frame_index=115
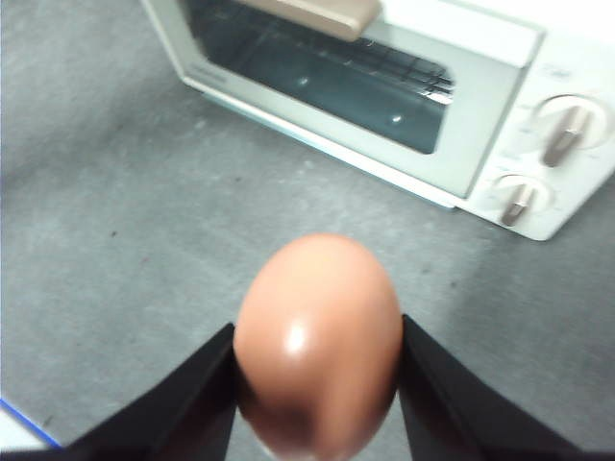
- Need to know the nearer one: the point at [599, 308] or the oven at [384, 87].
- That would be the point at [599, 308].
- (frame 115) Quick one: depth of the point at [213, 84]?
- Estimated at 16.4 inches.
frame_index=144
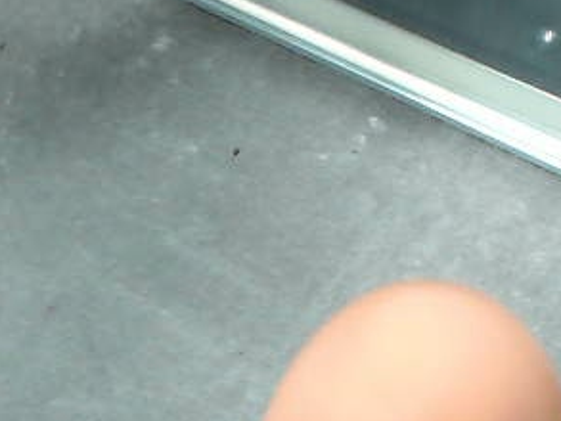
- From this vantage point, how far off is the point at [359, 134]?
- It's about 16.5 inches away.
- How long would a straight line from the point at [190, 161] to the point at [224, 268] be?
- I'd say 2.4 inches.
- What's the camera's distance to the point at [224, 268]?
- Around 15.7 inches.
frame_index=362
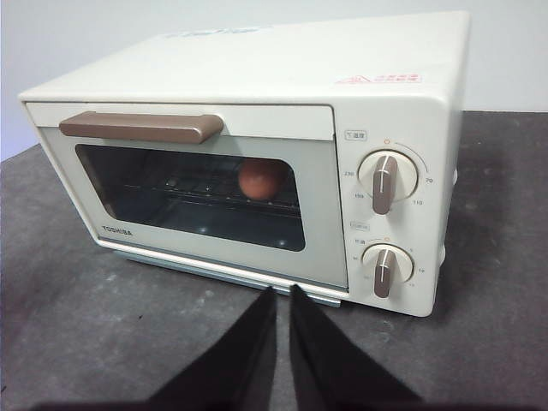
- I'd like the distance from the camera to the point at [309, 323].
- Around 3.7 inches.
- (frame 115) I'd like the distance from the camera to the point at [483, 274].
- About 13.9 inches from the camera.
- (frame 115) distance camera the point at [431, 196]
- About 14.2 inches.
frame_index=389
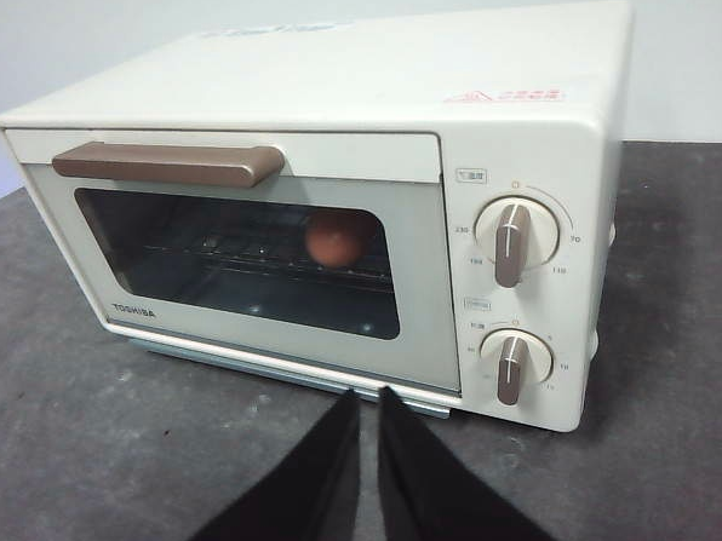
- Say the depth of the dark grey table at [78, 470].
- Estimated at 14.4 inches.
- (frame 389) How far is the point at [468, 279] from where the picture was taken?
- I'd estimate 10.5 inches.
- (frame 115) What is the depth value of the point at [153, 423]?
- Approximately 2.9 inches.
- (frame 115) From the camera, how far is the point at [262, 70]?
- Depth: 17.6 inches.
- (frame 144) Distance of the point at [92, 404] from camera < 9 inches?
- No
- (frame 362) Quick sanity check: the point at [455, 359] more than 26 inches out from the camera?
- No
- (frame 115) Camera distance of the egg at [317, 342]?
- 3.5 inches from the camera.
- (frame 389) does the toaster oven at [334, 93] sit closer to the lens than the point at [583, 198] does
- No
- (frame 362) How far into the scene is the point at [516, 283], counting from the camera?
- The depth is 13.7 inches.
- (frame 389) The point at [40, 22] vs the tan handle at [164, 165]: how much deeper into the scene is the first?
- The gap is 21.3 inches.
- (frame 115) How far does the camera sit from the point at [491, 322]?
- About 13.3 inches from the camera.
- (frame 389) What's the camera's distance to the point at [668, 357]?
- It's roughly 14.5 inches from the lens.
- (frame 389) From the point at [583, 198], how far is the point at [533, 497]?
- Straight line: 6.9 inches.
